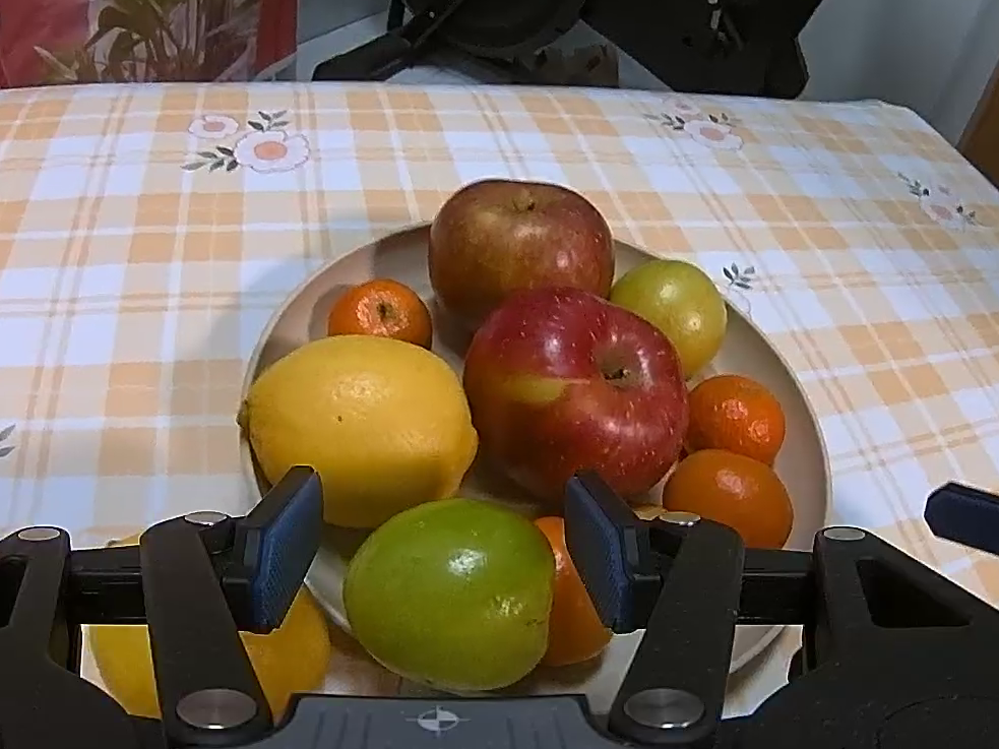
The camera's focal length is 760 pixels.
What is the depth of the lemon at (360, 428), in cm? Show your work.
Actual span ≈ 6.2 cm
Edges: (255, 466), (464, 392)
Apparent span = √((464 − 255)² + (466 − 392)²) = 222 px
Depth = focal length × actual span ÷ apparent span = 760 × 6.2 ÷ 222 = 21.2 cm
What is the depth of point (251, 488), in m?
0.203
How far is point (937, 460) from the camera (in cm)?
27.3
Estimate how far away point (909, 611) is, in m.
0.074
